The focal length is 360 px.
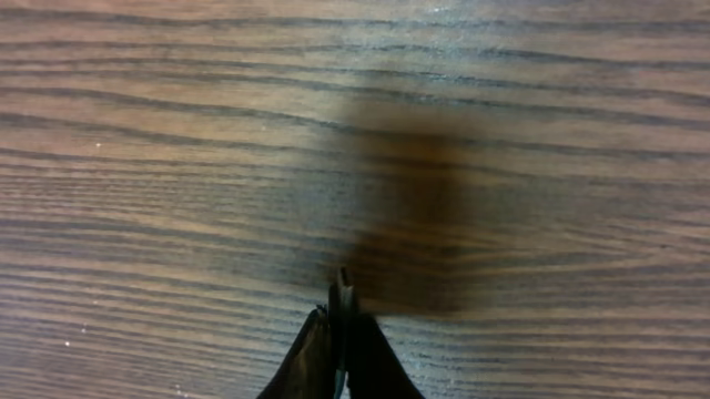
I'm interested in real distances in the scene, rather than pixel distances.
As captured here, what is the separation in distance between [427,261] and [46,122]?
0.12 m

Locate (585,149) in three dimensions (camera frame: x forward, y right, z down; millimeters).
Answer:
(93, 61, -13)

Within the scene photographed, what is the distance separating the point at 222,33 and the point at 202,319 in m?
0.09

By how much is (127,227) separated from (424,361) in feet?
0.34

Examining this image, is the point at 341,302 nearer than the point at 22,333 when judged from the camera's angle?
Yes

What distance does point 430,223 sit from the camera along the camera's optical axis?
101mm

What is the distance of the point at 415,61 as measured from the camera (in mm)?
94

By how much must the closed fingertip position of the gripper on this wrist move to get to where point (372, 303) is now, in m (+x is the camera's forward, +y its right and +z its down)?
(0.013, 0.006, -0.003)

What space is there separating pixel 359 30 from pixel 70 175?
3.94 inches

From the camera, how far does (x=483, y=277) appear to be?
0.10 m

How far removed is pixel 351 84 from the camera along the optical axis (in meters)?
0.10

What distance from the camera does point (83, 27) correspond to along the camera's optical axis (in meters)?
0.10

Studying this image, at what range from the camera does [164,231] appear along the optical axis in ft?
0.37

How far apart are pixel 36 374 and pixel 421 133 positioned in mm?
159

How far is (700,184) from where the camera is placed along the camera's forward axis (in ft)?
0.30

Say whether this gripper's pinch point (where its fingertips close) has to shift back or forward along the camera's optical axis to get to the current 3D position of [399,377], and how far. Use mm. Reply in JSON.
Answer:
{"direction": "back", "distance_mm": 35}

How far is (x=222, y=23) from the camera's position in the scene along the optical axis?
9.8cm

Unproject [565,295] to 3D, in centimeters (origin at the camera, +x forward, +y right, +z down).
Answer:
(10.0, 6.0, 2.7)

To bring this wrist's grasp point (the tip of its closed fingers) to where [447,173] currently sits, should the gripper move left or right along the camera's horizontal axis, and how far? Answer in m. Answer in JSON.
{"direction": "right", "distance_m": 0.026}

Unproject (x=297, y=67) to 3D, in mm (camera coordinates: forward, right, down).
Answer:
(98, -15, -36)

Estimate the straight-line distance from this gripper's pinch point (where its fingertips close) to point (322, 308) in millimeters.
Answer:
18

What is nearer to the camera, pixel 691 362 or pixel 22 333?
pixel 691 362

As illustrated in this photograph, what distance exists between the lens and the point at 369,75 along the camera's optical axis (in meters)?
0.10

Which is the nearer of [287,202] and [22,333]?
[287,202]
